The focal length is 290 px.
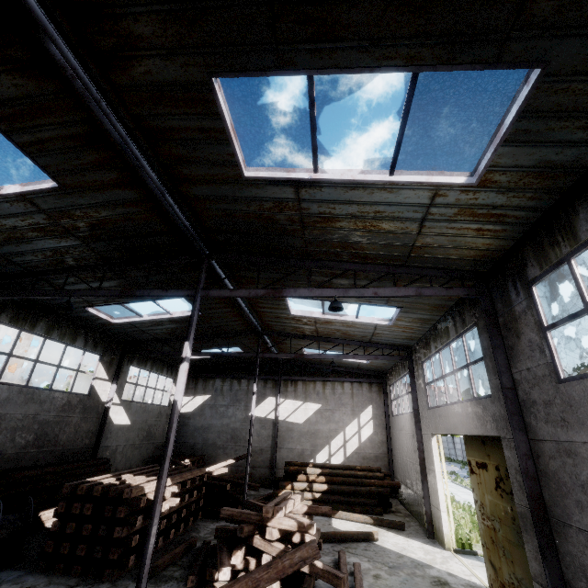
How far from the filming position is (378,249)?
7.73m

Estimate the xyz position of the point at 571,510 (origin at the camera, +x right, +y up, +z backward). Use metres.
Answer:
(4.86, -3.79, -5.16)

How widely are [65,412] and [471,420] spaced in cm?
1631

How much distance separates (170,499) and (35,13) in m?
12.9

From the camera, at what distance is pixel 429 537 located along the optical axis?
1193 cm

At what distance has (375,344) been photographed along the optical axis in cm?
1541

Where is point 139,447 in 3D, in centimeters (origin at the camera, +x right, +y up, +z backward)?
(-967, -961, -1836)

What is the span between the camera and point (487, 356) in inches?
310

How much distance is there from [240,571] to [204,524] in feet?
16.9

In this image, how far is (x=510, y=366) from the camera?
687 cm

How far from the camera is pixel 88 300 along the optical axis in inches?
467

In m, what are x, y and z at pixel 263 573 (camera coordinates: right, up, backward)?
(-0.42, -3.82, -4.02)

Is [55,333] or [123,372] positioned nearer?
[55,333]

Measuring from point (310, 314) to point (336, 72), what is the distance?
32.6ft

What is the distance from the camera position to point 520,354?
6500mm

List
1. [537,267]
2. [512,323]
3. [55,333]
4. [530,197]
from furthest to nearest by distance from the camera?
[55,333], [512,323], [537,267], [530,197]

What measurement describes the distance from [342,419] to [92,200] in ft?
65.7

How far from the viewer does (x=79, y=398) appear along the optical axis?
45.9ft

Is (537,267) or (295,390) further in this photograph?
(295,390)

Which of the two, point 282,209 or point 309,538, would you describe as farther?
point 309,538

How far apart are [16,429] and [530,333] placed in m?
16.9

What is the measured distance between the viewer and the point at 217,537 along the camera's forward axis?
26.5 ft

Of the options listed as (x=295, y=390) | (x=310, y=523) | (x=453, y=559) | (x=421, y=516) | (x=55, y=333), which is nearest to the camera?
(x=310, y=523)
